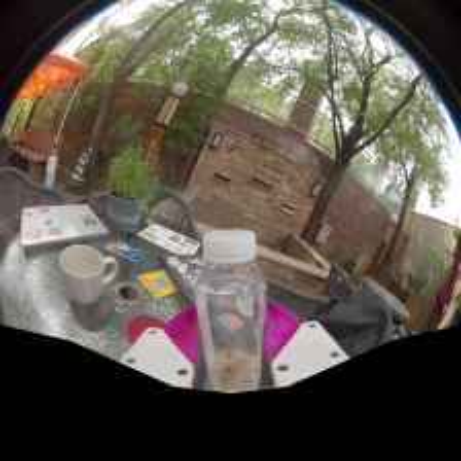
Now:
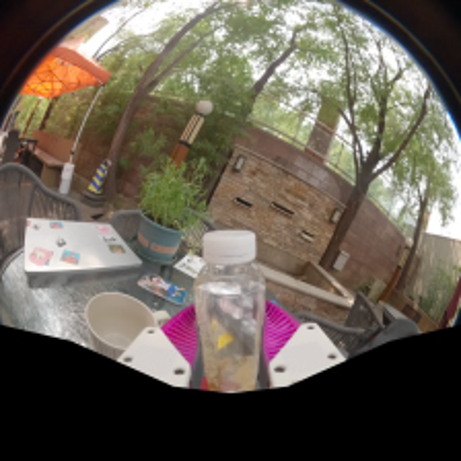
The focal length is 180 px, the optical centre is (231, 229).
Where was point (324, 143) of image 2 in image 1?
[305, 120]
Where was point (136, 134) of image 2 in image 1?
[116, 120]
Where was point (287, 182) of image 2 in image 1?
[265, 157]
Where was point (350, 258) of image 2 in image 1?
[333, 231]
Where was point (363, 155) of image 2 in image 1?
[344, 131]
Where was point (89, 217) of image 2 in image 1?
[73, 203]
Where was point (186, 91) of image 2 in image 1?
[164, 74]
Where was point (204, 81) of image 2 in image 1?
[182, 63]
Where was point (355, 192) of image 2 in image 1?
[335, 166]
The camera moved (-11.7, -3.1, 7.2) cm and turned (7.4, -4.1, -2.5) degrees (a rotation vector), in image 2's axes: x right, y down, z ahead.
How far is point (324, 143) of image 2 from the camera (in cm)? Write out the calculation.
Match in image 1: (305, 120)
Lens distortion: too large to triangulate
Depth by eye: about 278.5 cm
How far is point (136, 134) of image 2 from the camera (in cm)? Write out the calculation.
Match in image 1: (116, 120)
Lens distortion: too large to triangulate
Depth by eye: about 227.5 cm
